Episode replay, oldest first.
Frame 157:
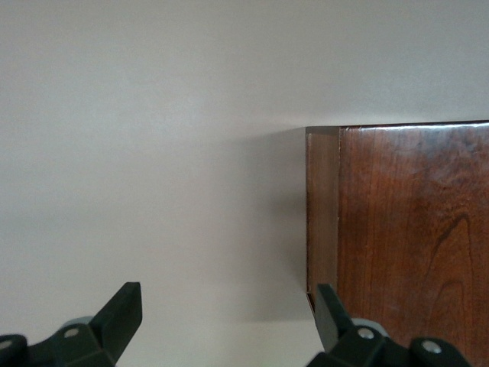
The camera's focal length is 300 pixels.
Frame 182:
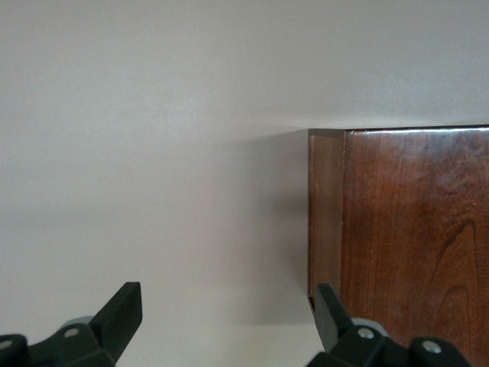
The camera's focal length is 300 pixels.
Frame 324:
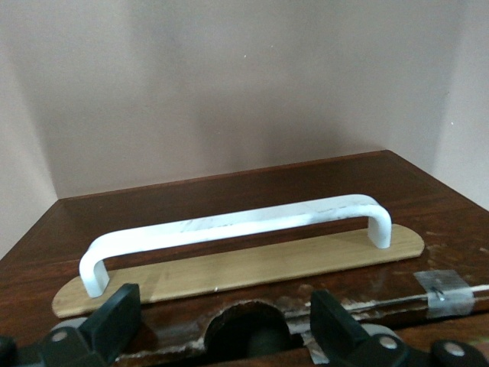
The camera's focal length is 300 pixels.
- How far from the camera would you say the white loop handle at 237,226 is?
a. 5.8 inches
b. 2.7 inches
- a
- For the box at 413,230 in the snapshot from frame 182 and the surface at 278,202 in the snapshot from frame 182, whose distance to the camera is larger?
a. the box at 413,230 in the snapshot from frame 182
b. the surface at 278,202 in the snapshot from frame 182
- b
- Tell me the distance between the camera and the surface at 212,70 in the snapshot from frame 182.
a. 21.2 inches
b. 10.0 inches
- a
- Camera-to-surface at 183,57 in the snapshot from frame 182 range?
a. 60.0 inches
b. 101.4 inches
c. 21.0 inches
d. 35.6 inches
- c
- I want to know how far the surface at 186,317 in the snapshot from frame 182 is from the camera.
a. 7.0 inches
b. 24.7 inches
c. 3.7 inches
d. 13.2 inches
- b
